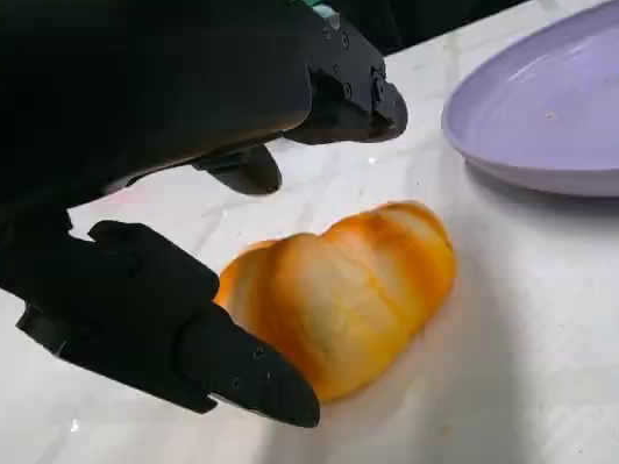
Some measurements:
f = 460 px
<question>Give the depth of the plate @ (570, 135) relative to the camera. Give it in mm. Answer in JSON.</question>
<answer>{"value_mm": 220}</answer>
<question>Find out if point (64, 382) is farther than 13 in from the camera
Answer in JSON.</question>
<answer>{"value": false}</answer>
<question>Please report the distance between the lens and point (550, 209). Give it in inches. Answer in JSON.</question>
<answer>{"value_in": 7.5}</answer>
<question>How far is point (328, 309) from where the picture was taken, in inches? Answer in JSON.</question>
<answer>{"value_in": 5.6}</answer>
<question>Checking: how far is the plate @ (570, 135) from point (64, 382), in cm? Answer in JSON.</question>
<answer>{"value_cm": 29.8}</answer>
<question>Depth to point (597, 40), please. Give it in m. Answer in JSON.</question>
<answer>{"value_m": 0.270}</answer>
